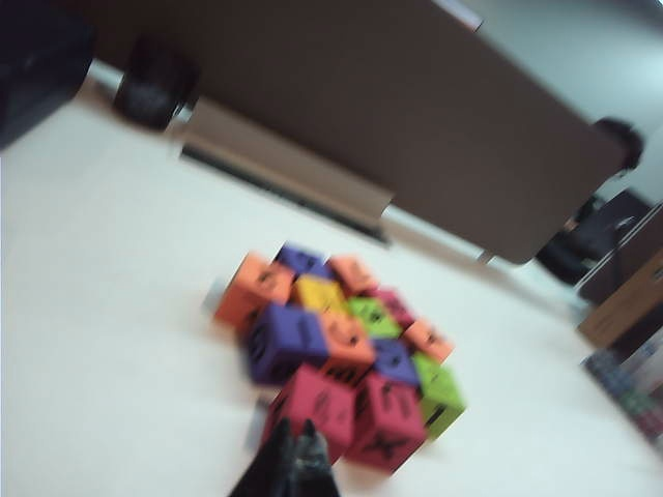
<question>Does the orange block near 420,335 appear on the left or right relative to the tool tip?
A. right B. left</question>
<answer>A. right</answer>
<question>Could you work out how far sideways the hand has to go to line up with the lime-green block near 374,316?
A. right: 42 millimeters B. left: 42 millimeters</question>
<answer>A. right: 42 millimeters</answer>
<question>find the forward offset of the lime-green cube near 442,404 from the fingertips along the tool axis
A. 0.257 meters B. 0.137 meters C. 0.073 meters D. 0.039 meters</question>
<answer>A. 0.257 meters</answer>
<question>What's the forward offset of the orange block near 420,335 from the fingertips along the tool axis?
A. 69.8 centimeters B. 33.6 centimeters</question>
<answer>B. 33.6 centimeters</answer>
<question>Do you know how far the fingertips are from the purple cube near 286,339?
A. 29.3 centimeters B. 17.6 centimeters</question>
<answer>A. 29.3 centimeters</answer>
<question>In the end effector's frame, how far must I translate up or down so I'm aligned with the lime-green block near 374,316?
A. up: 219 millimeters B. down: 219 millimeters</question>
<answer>B. down: 219 millimeters</answer>
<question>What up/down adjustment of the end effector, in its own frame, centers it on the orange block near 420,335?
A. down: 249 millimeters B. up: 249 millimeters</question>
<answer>A. down: 249 millimeters</answer>
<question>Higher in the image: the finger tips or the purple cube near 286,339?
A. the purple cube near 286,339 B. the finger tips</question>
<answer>A. the purple cube near 286,339</answer>
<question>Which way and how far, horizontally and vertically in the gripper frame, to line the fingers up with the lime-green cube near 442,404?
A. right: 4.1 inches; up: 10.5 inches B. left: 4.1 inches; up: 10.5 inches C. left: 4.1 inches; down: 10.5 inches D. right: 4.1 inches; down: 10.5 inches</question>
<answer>D. right: 4.1 inches; down: 10.5 inches</answer>
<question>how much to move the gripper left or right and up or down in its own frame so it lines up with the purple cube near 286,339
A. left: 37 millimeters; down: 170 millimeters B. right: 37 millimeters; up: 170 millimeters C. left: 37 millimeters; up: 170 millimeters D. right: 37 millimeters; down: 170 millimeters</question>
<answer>A. left: 37 millimeters; down: 170 millimeters</answer>
